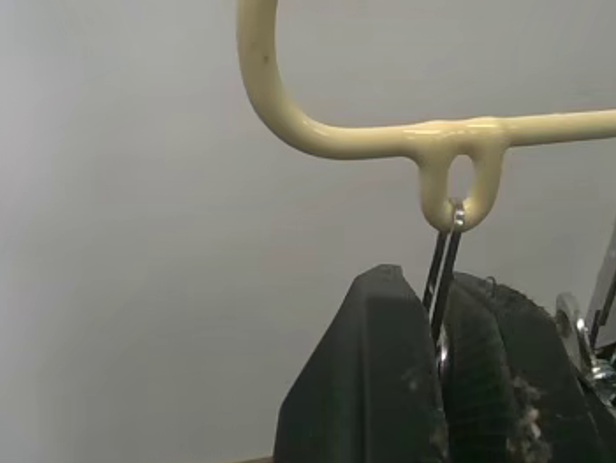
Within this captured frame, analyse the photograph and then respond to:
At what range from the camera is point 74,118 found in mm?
569

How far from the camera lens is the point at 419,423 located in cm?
6.5

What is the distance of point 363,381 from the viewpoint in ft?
0.23

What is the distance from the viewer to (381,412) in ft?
0.22

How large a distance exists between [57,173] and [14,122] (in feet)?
0.17

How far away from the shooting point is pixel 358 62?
1.936 ft

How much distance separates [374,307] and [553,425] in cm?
2.6

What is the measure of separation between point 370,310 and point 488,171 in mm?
38

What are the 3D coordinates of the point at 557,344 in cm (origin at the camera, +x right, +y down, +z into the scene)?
(2.8, 1.3, 7.5)

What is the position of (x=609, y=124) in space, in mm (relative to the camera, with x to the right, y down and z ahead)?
(52, -19, 116)

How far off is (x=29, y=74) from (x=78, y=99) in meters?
0.04

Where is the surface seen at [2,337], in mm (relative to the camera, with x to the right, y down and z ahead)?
(-282, 99, 660)

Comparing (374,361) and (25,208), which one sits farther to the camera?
(25,208)

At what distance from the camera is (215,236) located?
0.65m

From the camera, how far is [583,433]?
0.06 metres

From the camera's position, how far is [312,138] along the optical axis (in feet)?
0.33

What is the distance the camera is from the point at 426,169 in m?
0.10

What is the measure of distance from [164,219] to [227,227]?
57mm
